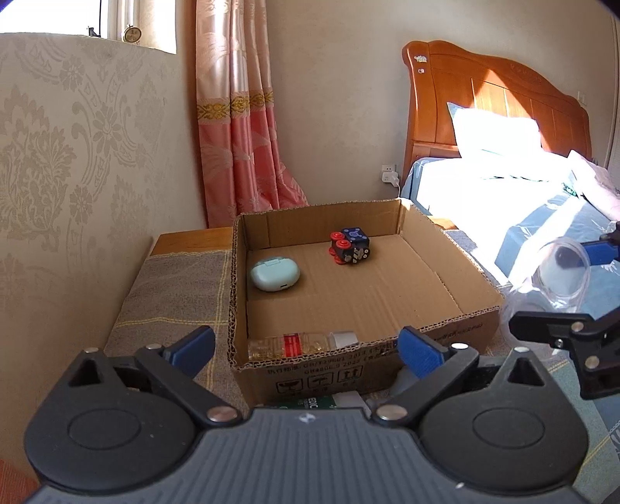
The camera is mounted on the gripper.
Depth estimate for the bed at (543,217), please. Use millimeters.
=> Maybe 790mm.
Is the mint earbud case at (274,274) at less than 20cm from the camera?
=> no
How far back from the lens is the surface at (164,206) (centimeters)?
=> Estimated at 55.2cm.
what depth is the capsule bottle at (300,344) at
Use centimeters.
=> Its depth is about 22.9cm.
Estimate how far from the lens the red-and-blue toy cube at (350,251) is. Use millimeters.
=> Close to 374mm.
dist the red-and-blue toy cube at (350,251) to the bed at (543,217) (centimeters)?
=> About 92.8cm apart.
